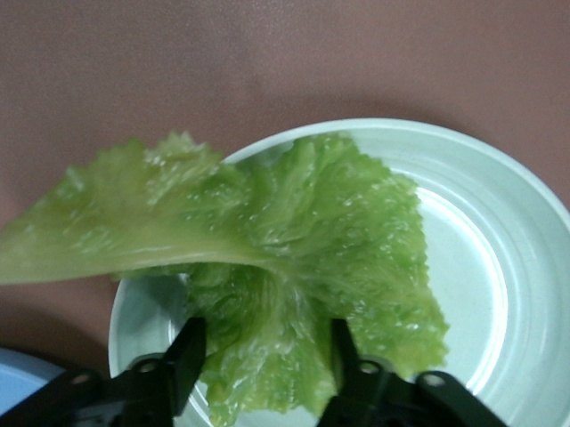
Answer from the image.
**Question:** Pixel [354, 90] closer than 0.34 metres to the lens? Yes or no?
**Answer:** yes

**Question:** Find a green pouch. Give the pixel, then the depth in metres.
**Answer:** green pouch not visible

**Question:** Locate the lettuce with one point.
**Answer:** [312, 231]

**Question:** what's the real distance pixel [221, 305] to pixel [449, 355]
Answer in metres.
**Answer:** 0.110 metres

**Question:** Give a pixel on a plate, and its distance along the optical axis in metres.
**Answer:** [499, 268], 0.149 metres

